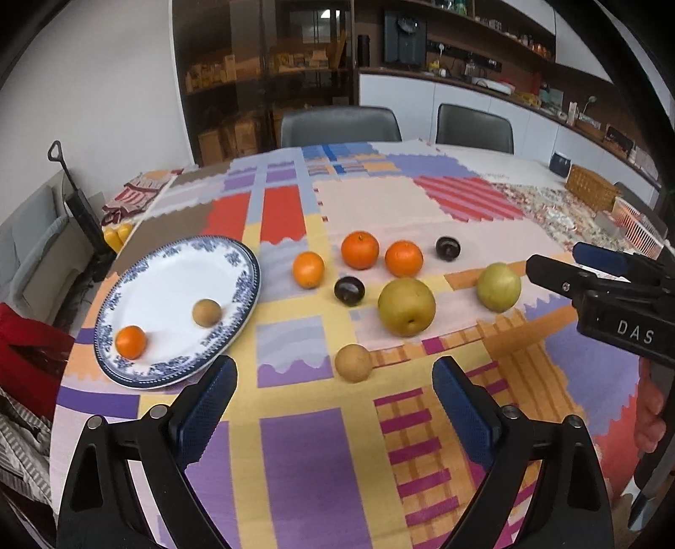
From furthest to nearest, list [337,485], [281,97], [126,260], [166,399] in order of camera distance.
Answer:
[281,97]
[126,260]
[166,399]
[337,485]

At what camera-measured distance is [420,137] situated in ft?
3.658

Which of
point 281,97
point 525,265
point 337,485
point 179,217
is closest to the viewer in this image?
point 337,485

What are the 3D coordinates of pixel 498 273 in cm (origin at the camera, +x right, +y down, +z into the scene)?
(15.8, -1.4, 21.4)

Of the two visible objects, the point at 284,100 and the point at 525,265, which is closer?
the point at 525,265

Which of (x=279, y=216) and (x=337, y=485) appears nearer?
(x=337, y=485)

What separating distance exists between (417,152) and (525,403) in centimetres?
63.3

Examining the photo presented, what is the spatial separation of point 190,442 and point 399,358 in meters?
0.172

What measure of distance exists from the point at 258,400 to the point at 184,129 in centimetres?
132.8

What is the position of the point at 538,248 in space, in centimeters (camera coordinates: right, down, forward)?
(31.5, -6.1, 30.8)

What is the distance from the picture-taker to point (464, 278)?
265mm

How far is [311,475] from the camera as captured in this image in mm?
140

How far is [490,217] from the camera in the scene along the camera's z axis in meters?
0.361

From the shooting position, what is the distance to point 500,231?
334 mm

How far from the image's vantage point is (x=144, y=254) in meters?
0.318

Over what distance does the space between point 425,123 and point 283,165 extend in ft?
3.172

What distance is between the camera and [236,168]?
0.542 metres

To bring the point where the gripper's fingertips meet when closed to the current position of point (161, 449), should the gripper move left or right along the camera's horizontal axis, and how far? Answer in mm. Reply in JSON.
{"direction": "left", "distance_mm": 48}

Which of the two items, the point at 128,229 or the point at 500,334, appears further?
the point at 128,229

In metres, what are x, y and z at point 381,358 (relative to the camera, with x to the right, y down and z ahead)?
(0.038, 0.058, 0.203)

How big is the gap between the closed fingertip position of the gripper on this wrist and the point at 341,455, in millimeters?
82

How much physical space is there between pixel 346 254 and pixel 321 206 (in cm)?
14.6

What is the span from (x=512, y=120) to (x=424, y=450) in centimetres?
175.8

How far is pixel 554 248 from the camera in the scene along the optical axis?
0.310m

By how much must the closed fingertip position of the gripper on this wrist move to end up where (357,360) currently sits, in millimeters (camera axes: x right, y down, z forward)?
(17, 17, 50)

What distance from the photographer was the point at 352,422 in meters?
0.167

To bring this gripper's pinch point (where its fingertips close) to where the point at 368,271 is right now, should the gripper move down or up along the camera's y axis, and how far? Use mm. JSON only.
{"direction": "up", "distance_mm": 51}
